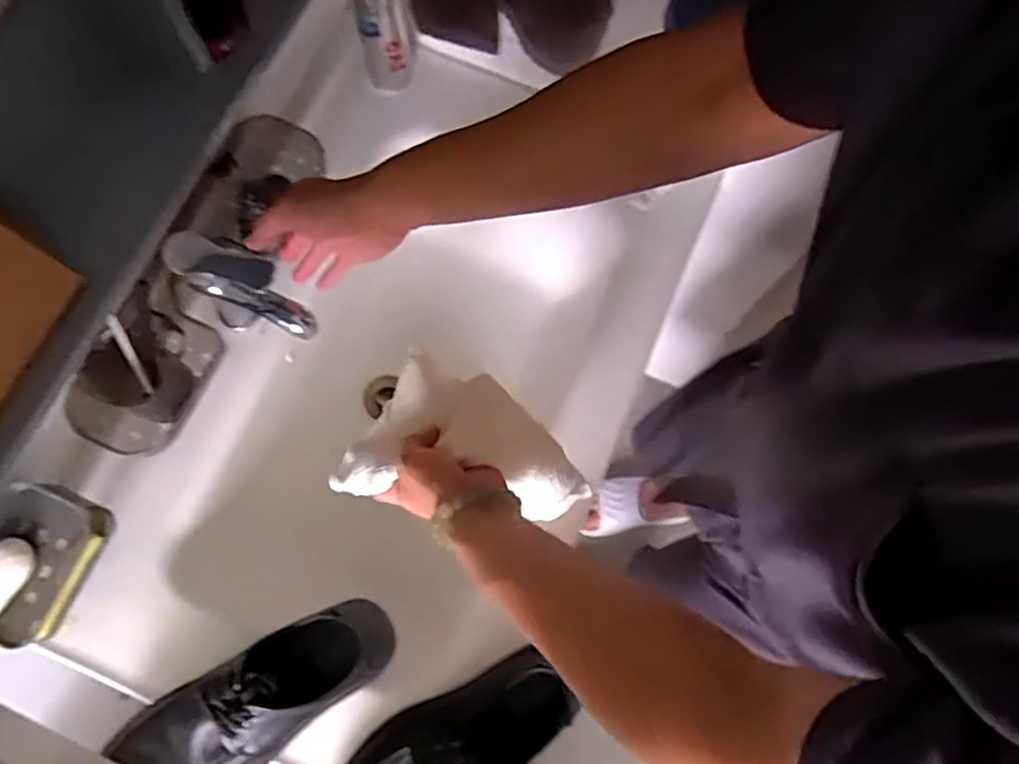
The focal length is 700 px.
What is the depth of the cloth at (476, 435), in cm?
63.2
